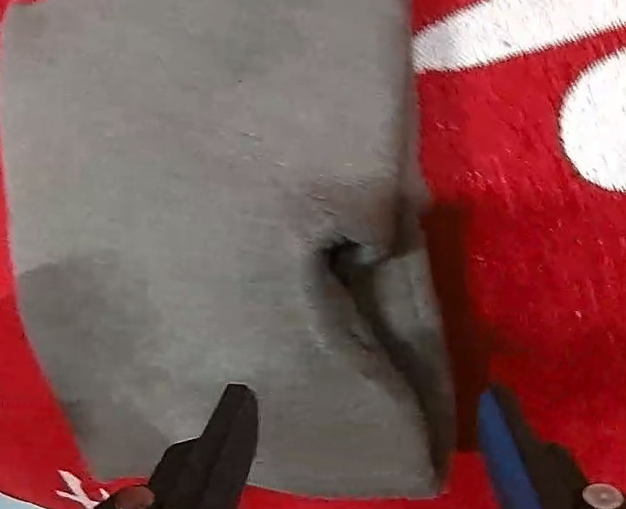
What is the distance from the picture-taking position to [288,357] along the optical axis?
0.579 ft

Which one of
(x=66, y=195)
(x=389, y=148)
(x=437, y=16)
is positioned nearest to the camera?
(x=389, y=148)

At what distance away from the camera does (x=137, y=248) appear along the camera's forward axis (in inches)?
7.94

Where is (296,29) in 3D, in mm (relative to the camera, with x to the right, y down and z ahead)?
(-7, -79, 174)

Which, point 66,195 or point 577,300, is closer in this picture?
point 577,300

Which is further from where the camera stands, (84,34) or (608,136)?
(84,34)

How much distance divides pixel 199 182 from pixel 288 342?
66 mm

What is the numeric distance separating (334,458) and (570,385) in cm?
9.3

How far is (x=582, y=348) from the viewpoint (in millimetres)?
176

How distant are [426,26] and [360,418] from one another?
151 mm

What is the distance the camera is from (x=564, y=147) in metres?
0.173

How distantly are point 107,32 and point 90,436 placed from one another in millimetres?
198

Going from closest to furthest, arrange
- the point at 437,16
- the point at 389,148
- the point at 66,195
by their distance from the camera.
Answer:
1. the point at 389,148
2. the point at 437,16
3. the point at 66,195

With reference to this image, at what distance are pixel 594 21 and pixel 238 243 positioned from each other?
156mm

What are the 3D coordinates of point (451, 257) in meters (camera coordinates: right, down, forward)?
(0.052, 0.001, 0.195)

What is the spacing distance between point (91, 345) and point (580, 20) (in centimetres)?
24.7

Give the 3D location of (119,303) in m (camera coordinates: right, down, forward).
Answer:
(-0.081, 0.020, 0.209)

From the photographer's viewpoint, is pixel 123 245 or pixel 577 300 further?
pixel 123 245

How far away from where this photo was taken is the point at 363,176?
0.162 m

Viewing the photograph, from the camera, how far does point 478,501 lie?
0.684 ft

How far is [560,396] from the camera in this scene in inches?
7.11

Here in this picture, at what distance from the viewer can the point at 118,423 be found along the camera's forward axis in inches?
8.93

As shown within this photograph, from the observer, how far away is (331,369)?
17.1 cm
